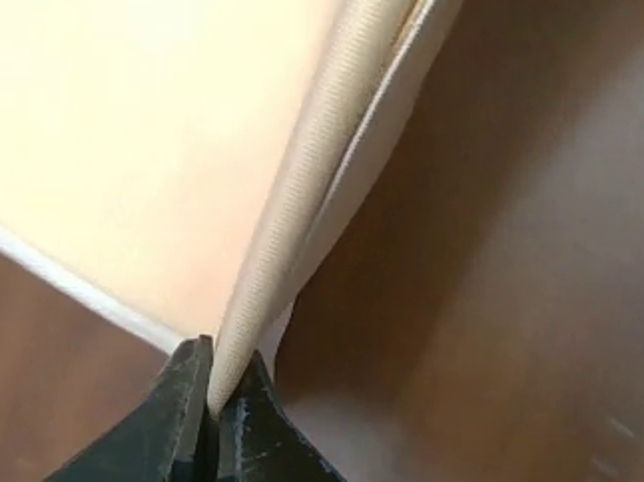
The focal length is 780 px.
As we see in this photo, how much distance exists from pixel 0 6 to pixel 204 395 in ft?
0.565

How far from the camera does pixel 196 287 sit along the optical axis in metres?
0.213

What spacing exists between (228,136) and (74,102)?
0.169 feet

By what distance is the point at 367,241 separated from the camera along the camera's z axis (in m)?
0.198

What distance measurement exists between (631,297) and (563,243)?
19mm

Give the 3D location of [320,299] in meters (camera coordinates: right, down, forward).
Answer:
(-0.001, 0.015, 0.202)

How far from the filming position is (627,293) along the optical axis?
17.9cm

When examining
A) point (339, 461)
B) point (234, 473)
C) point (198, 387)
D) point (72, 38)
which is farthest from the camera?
point (72, 38)

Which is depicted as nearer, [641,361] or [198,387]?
[198,387]

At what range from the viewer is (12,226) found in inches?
9.15

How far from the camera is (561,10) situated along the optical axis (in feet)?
0.604

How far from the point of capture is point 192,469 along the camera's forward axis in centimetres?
8.9

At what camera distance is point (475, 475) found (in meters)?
0.190

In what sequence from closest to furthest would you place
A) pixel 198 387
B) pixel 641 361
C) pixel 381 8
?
pixel 198 387 → pixel 381 8 → pixel 641 361

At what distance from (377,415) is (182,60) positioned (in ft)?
0.355

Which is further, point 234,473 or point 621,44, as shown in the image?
point 621,44

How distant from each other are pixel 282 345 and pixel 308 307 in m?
0.013

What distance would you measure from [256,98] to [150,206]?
0.142 feet

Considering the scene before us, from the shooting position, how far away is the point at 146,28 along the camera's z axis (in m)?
0.216

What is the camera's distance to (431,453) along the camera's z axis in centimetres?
19.3

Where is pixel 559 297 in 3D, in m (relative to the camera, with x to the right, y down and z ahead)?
(0.054, 0.013, 0.184)

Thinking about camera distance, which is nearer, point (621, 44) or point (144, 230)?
point (621, 44)

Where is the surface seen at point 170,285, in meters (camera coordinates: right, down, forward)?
(-0.043, 0.013, 0.215)
